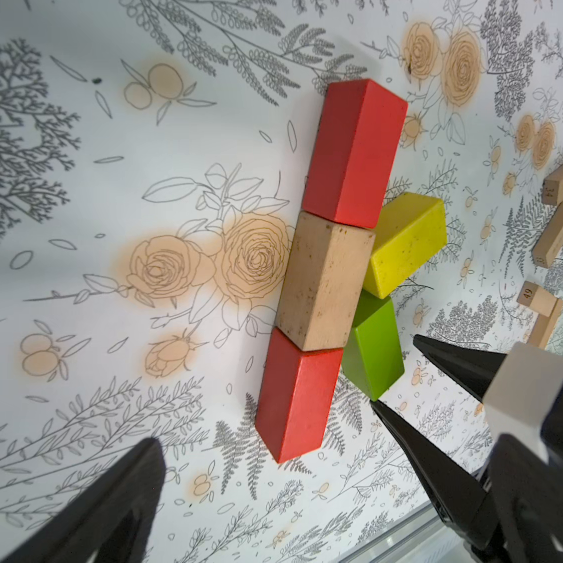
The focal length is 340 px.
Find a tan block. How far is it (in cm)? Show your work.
Pixel: (325, 280)
Edge pixels: (304, 352), (338, 224)
Apparent size = sqrt((338 - 304)**2 + (352 - 224)**2) = 132 px
Physical size ~ 5.9 cm
Distance from the camera = focal length * physical size / apparent size = 340 * 5.9 / 132 = 15.2 cm
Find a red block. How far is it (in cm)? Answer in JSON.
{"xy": [353, 152], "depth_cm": 14.7}
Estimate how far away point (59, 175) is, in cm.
11.2
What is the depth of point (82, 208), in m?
0.12
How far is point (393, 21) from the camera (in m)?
0.17
